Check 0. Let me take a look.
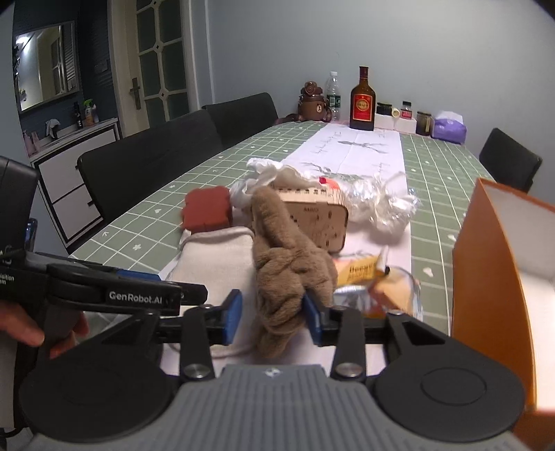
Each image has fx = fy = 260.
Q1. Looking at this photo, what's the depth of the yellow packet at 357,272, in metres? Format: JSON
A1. {"estimate_m": 0.239}

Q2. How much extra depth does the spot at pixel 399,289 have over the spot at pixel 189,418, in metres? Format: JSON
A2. {"estimate_m": 0.181}

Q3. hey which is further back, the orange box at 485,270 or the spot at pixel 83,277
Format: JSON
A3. {"estimate": "orange box at 485,270"}

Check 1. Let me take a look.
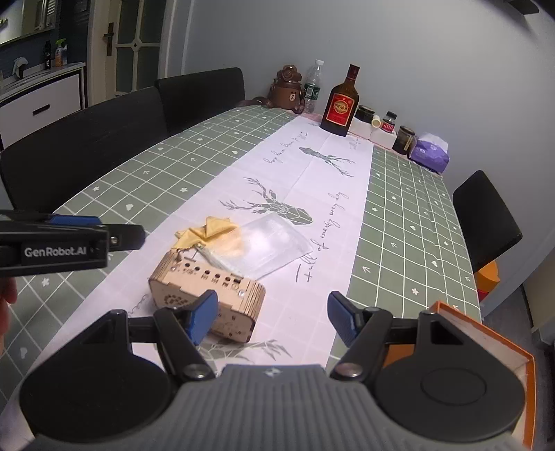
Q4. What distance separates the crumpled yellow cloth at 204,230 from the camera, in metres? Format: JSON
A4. {"estimate_m": 0.367}

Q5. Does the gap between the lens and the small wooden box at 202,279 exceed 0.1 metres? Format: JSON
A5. {"estimate": true}

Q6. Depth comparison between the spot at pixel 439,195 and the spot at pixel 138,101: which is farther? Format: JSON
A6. {"estimate": "spot at pixel 439,195"}

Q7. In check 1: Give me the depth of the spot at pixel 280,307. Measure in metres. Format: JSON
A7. {"estimate_m": 0.325}

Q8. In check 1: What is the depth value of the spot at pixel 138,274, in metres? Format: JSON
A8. {"estimate_m": 0.308}

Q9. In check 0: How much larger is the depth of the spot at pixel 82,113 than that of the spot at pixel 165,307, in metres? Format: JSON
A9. {"estimate_m": 1.464}

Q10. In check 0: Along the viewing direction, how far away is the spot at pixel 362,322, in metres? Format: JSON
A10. {"estimate_m": 0.085}

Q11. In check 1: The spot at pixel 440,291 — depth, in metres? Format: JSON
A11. {"estimate_m": 0.400}

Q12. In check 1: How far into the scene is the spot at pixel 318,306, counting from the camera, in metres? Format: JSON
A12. {"estimate_m": 0.338}

